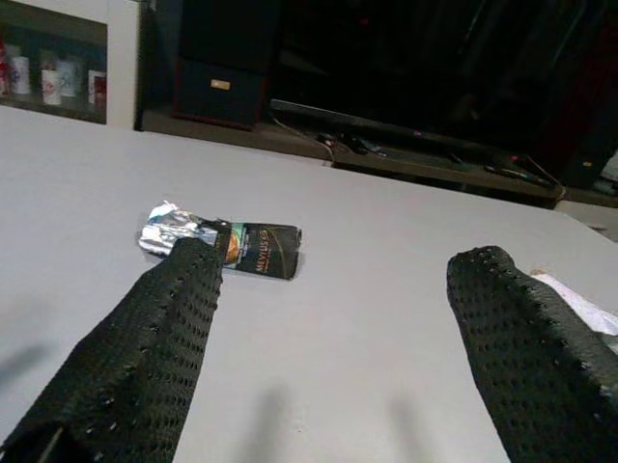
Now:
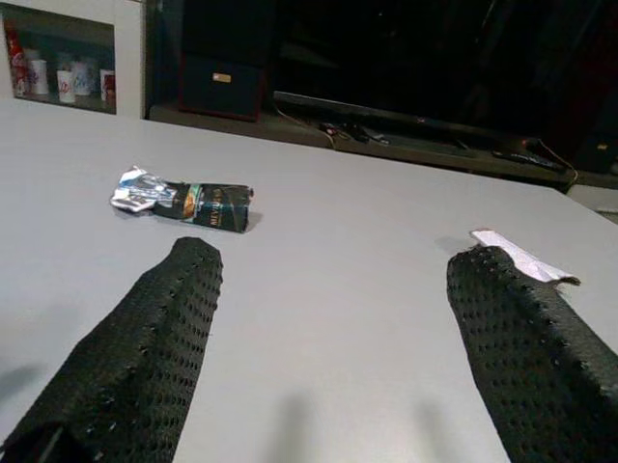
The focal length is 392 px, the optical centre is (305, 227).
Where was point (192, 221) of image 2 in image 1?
[235, 267]
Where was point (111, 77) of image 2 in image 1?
[101, 80]
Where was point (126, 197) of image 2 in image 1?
[157, 237]
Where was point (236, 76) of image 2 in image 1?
[235, 83]
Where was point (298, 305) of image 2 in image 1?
[373, 374]
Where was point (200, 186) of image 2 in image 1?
[243, 227]
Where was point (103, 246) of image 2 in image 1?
hidden
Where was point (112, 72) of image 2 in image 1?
[103, 74]
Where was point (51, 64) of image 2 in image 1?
[34, 62]
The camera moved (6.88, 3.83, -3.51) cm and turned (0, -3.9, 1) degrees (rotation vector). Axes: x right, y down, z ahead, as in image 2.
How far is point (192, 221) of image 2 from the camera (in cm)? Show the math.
Same point in image 1: (235, 267)
Lens distortion: small
With the camera's turn undone = (235, 267) rotated by (0, 3.9, -1) degrees = (263, 268)
Parallax in x = 263 - 192 = 71 px
Pixels from centre = 263 - 305 = -42 px
Depth = (focal length * move right - pixels from centre * move ahead) / parallax = (392 * 6.88 - (-42) * (-3.51)) / 71 = (2696.96 - 147.42) / 71 = 2549.54 / 71 = 35.9 cm
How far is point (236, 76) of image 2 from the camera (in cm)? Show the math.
Same point in image 1: (235, 83)
Lens distortion: small
With the camera's turn undone = (235, 83) rotated by (0, 3.9, -1) degrees = (260, 85)
Parallax in x = 260 - 236 = 24 px
Pixels from centre = 260 - 305 = -45 px
Depth = (focal length * move right - pixels from centre * move ahead) / parallax = (392 * 6.88 - (-45) * (-3.51)) / 24 = (2696.96 - 157.95) / 24 = 2539.01 / 24 = 105.8 cm
